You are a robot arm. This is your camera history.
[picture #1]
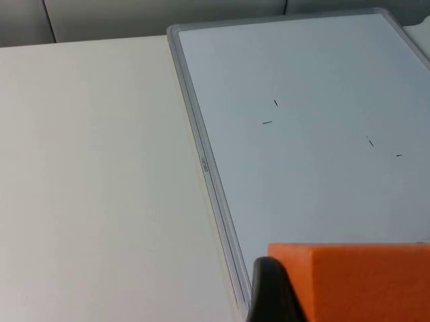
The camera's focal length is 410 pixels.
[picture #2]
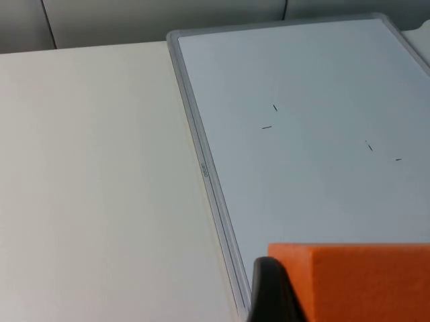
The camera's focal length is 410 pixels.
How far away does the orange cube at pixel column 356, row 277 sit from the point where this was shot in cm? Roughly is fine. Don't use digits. Nine centimetres
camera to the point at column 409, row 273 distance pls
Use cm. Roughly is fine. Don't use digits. Nine centimetres
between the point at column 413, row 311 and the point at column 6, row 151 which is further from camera The point at column 6, row 151
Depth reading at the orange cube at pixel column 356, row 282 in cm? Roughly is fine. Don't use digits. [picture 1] Nine centimetres
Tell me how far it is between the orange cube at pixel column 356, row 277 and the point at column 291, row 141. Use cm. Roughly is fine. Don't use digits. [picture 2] Forty-five centimetres
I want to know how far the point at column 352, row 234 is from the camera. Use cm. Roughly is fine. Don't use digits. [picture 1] Forty-five centimetres
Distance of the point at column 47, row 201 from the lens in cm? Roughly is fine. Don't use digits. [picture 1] Forty-six centimetres
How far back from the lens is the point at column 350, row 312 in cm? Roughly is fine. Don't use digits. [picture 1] Nine centimetres
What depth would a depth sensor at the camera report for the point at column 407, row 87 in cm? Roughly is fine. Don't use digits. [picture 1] Sixty centimetres
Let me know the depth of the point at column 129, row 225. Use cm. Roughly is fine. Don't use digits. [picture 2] Forty-five centimetres
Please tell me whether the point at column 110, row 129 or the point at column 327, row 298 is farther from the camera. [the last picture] The point at column 110, row 129
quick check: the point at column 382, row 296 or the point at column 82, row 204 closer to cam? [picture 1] The point at column 382, row 296
